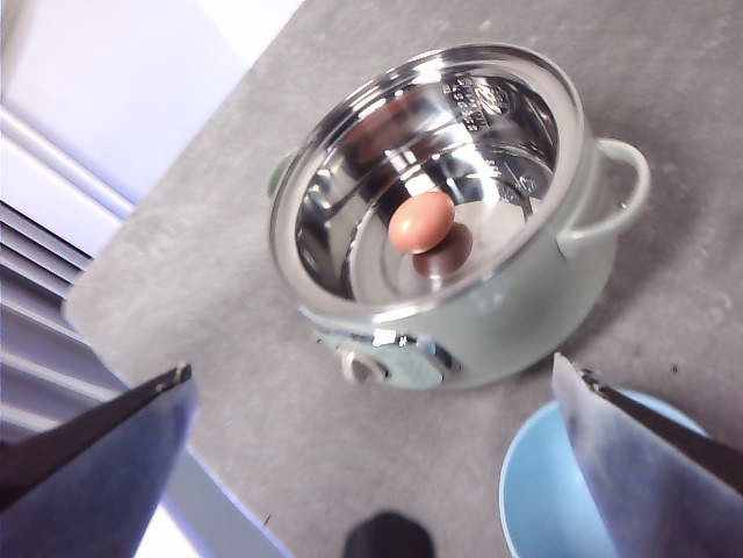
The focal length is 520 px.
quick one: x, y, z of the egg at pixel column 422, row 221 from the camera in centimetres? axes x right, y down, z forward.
(3.2, -4.3, 40.4)
